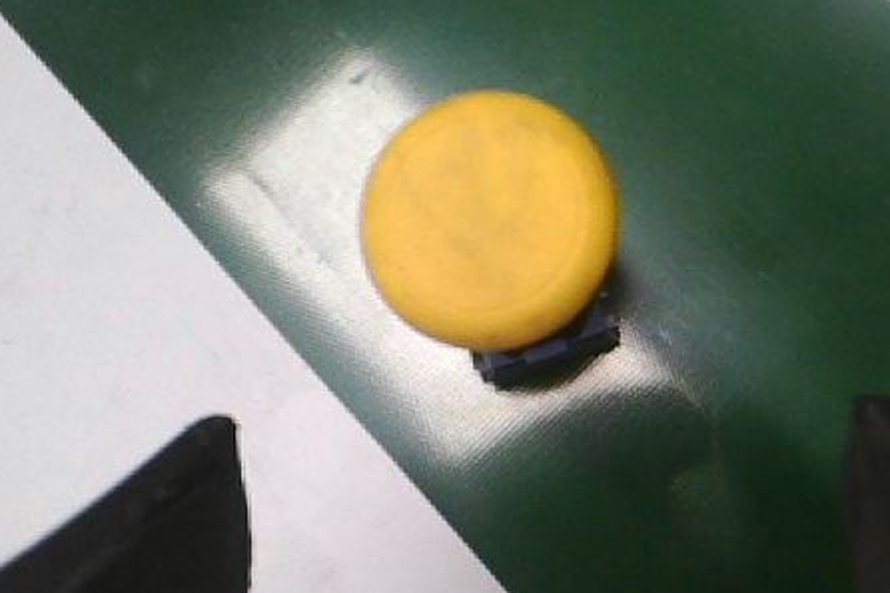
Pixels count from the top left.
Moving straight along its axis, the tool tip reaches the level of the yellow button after 1.6 inches.
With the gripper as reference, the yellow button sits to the left.
